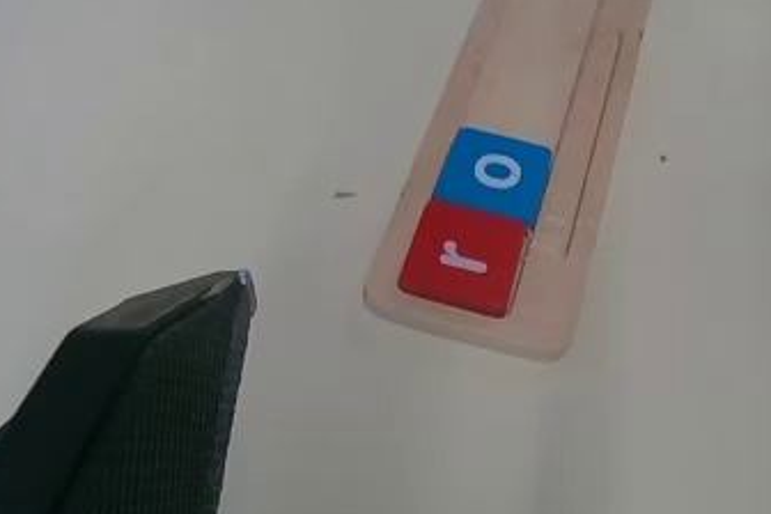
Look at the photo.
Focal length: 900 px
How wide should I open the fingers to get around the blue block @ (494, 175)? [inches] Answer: 1.3in
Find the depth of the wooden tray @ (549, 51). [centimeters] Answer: 33.8cm
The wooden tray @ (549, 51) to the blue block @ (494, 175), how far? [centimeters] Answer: 7.0cm
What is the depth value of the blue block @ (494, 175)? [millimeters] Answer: 292mm
